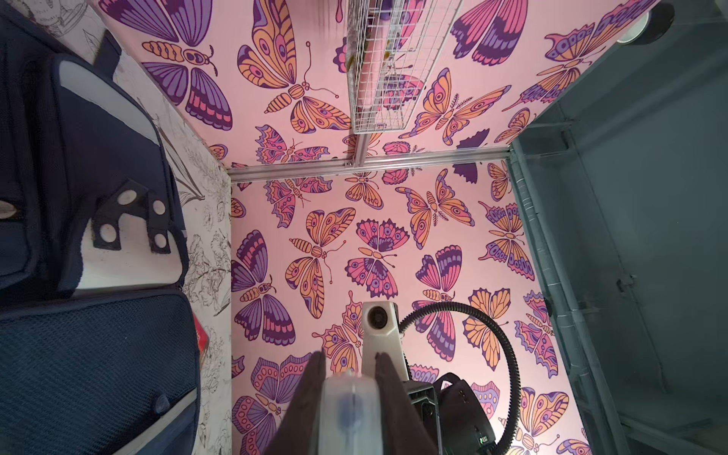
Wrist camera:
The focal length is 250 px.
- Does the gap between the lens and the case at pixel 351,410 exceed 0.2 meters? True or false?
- false
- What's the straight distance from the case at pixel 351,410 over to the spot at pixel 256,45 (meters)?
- 0.526 meters
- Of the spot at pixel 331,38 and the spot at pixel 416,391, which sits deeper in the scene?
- the spot at pixel 331,38
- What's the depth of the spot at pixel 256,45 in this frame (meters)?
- 0.442 meters
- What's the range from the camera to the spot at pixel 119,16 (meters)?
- 0.366 meters
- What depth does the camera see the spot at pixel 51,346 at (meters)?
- 0.146 meters
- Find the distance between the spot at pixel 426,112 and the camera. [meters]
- 0.671 meters
